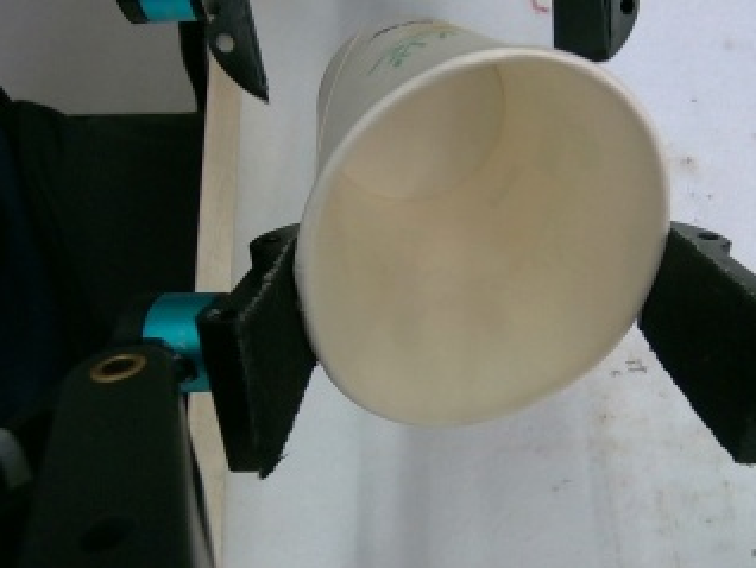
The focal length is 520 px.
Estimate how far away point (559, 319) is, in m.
0.11
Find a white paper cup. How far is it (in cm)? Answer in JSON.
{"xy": [481, 236], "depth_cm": 14.0}
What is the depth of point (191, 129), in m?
0.35
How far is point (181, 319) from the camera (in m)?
0.08
